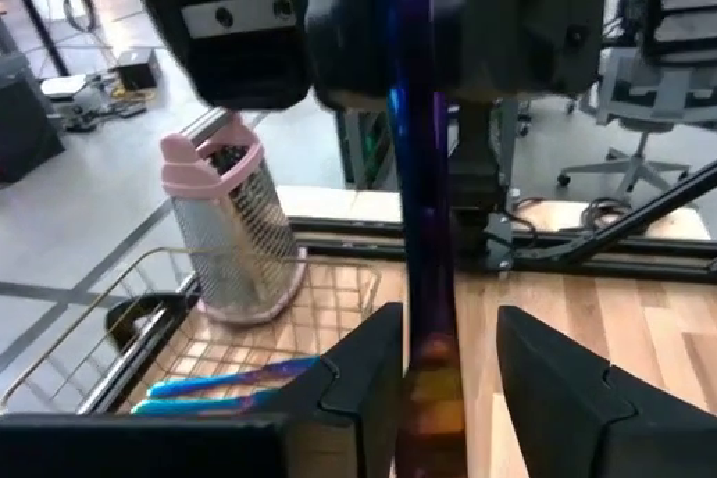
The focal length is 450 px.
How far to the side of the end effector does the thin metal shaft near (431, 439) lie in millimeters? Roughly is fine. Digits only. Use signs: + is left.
+6
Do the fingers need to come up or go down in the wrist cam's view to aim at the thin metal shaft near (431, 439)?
down
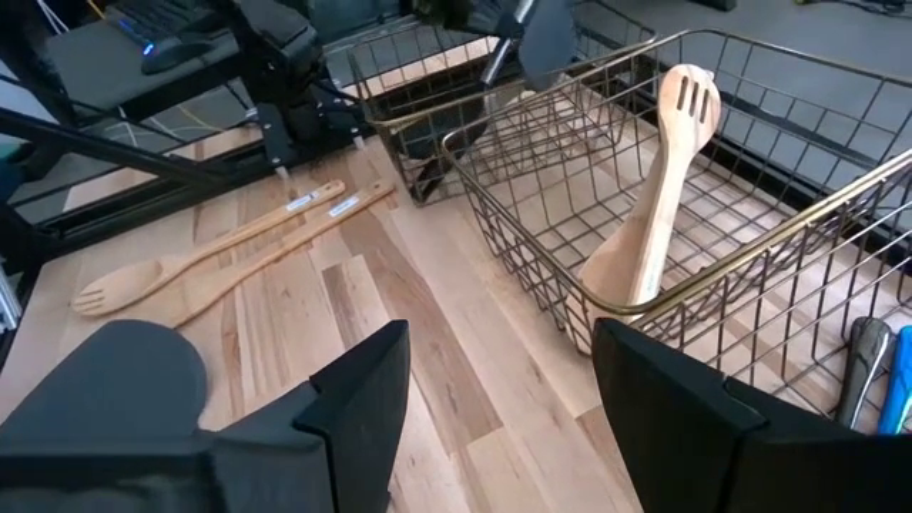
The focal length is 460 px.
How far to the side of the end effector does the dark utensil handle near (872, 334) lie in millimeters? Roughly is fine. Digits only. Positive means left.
-258
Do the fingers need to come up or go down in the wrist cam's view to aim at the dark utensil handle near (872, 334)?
down
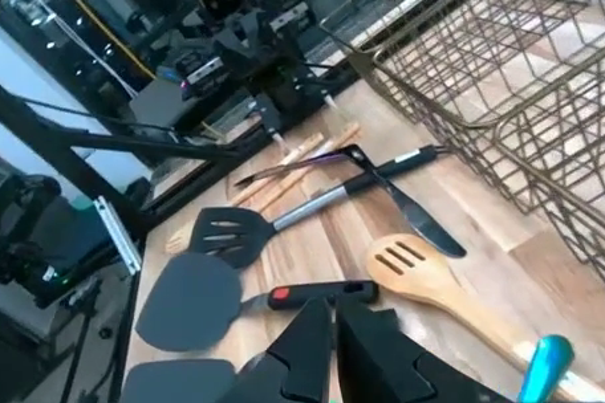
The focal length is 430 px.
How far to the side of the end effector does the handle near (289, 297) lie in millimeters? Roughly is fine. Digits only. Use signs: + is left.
+16
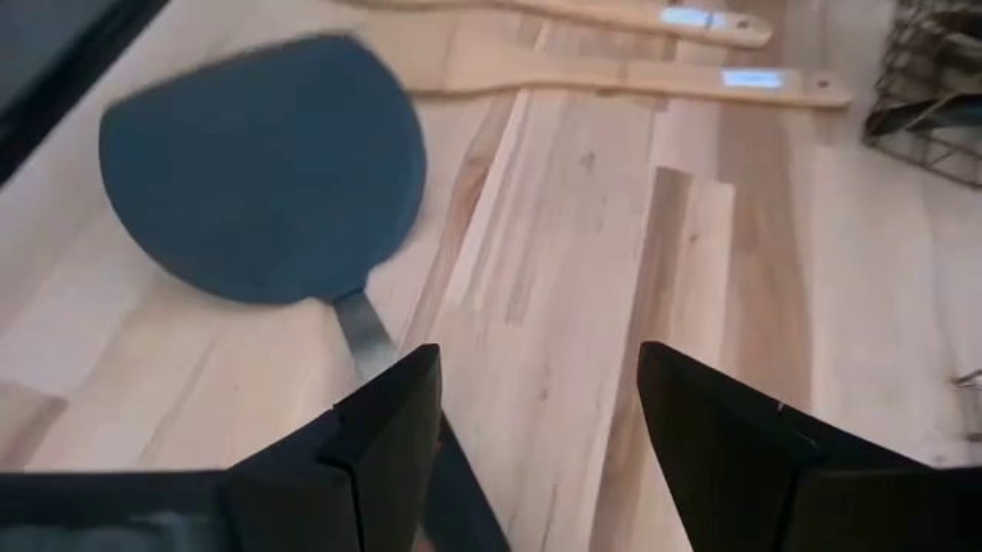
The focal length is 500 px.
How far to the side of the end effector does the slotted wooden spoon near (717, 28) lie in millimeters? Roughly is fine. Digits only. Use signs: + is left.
-129
